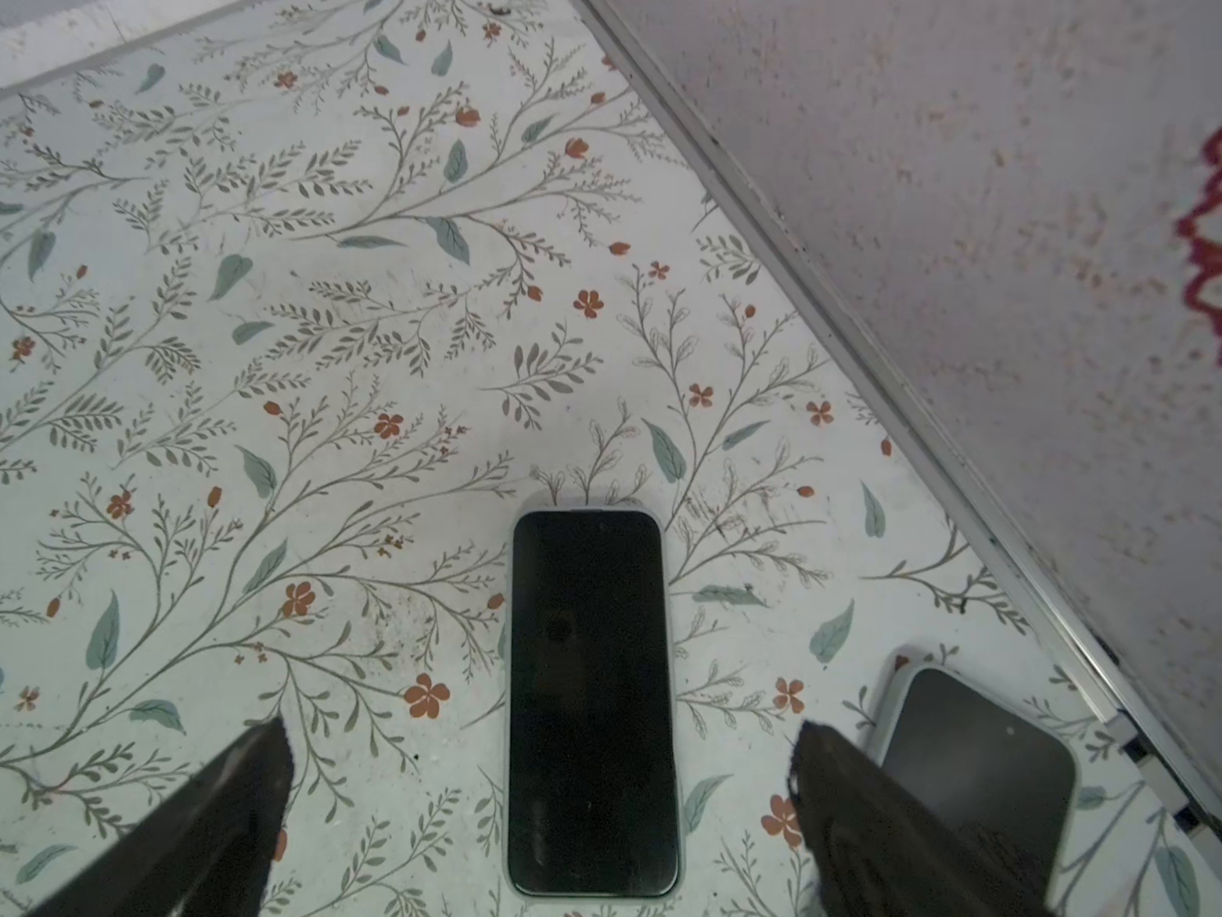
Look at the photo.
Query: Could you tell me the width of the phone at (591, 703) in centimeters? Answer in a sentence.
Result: I'd estimate 7.1 centimeters.
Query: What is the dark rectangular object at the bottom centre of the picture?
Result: A smartphone
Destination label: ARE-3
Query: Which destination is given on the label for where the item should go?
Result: The item should go to ARE-3.
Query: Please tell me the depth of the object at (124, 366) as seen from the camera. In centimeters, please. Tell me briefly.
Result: Roughly 29.0 centimeters from the viewpoint.
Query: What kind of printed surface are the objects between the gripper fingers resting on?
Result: A pale surface with a floral print
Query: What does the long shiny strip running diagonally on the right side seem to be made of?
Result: Metal
